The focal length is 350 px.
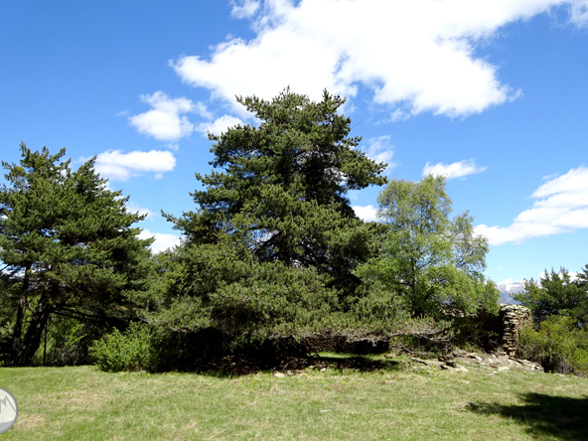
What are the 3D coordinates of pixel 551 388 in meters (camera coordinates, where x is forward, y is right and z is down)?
(11.79, 8.71, 5.69)

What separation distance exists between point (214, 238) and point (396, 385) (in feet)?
34.1

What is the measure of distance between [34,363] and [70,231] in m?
8.83

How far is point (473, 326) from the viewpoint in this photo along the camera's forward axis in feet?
69.6

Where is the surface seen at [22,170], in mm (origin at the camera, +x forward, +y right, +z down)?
(20700, -16267, -3002)

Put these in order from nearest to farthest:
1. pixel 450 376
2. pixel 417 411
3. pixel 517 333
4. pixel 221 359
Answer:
pixel 417 411 < pixel 450 376 < pixel 221 359 < pixel 517 333

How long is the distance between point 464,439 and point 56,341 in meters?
40.1

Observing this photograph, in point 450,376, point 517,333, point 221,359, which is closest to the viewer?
point 450,376

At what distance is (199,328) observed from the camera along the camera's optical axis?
14547mm

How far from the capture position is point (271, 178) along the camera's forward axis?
55.7 ft

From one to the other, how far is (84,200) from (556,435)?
22.7m

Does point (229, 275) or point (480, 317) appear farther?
point (480, 317)

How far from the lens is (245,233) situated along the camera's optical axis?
16.1 metres

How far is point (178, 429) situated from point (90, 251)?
1394cm

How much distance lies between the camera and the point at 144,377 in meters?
13.1

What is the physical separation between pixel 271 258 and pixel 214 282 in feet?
11.8

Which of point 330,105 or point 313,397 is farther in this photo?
point 330,105

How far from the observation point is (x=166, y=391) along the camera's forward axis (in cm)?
1084

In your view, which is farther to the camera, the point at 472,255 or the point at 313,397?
the point at 472,255

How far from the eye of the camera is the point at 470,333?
70.7ft

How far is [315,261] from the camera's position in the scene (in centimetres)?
1813

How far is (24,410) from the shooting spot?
8.54 metres

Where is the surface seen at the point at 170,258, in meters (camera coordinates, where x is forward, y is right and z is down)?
(16.50, -5.89, 1.82)
